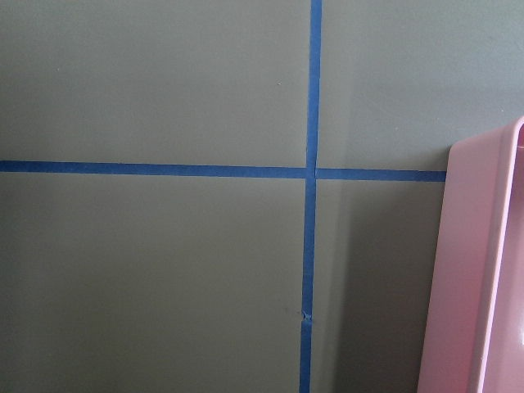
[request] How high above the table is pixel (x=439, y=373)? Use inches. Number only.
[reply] 1.7
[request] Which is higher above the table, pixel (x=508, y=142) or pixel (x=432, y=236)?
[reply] pixel (x=508, y=142)
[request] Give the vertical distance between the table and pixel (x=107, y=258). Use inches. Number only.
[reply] 0.0
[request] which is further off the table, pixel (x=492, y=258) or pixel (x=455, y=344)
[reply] pixel (x=492, y=258)
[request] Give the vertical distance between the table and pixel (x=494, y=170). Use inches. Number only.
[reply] 3.3
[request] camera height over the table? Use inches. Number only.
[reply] 13.5
